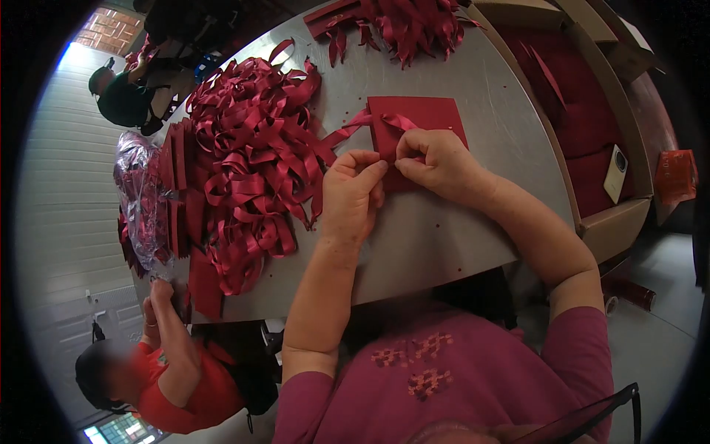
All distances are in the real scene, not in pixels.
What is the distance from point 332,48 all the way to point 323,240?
0.37 meters

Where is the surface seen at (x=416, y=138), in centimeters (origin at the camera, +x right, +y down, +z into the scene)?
(5.8, -10.6, 23.0)

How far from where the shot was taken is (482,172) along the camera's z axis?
21.9 cm

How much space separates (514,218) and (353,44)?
1.370 ft

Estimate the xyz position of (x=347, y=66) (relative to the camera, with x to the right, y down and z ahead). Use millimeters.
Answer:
(-30, -311, 336)

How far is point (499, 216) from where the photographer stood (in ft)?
0.74

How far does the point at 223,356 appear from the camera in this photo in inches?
23.35

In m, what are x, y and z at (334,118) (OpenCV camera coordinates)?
(-0.050, -0.201, 0.353)

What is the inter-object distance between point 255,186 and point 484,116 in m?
0.39

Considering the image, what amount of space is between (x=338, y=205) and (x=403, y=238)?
14.0cm

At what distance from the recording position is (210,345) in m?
0.58

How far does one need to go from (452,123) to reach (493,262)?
21.8 centimetres

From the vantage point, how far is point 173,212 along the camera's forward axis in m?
0.41

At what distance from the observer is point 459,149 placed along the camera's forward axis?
0.703ft

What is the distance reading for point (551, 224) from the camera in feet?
0.68

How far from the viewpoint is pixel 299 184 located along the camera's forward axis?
1.182 ft

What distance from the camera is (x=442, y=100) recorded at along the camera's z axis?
0.940 feet
